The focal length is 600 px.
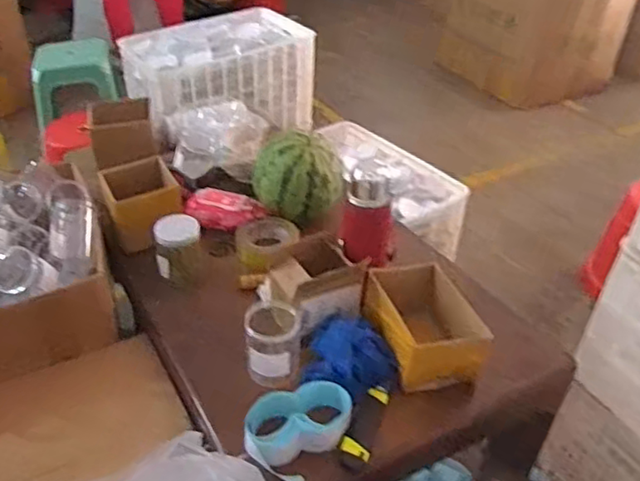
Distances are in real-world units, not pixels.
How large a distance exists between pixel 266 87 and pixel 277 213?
726mm

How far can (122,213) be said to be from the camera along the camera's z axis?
3.825ft

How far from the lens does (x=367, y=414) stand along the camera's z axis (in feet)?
3.102

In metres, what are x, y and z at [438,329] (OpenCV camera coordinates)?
(0.195, 0.153, 1.090)

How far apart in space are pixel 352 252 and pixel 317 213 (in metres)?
0.215

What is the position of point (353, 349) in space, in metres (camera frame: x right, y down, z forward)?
(0.046, 0.170, 0.965)

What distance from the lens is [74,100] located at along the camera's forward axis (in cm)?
208.0

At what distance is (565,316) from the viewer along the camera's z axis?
5.616 ft

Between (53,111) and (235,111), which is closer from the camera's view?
(235,111)

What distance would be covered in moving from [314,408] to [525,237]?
4.075ft

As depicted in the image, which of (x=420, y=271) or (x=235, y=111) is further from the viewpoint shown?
(x=235, y=111)

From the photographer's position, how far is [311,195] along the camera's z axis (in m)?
1.240

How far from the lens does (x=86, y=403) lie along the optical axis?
103.3 cm

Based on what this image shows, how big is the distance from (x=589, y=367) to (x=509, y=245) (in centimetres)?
81.5

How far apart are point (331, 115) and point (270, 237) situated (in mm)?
1307

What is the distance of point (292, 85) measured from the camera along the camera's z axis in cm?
190.6

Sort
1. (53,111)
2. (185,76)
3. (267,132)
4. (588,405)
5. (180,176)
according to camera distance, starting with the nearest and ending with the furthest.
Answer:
(588,405), (180,176), (267,132), (185,76), (53,111)

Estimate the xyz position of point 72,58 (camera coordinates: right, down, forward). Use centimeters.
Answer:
(-87.3, -64.5, 201.6)

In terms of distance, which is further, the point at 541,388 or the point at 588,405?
the point at 588,405

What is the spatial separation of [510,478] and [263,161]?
2.660ft

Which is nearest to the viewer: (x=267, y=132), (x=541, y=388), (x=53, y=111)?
(x=541, y=388)

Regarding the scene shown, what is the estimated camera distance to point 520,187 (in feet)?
6.843

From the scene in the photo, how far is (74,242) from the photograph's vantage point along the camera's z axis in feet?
3.585
